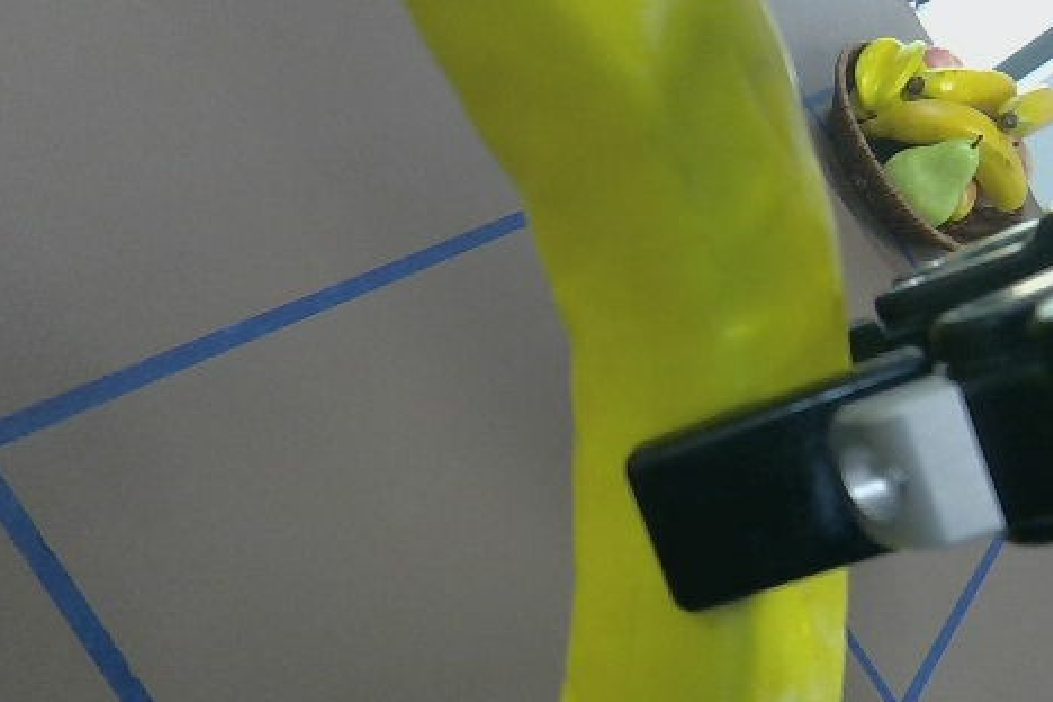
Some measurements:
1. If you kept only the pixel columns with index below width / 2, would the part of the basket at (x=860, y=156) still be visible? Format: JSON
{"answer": "no"}
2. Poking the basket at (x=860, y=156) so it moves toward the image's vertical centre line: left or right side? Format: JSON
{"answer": "right"}
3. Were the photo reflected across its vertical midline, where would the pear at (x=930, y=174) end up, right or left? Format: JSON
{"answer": "left"}
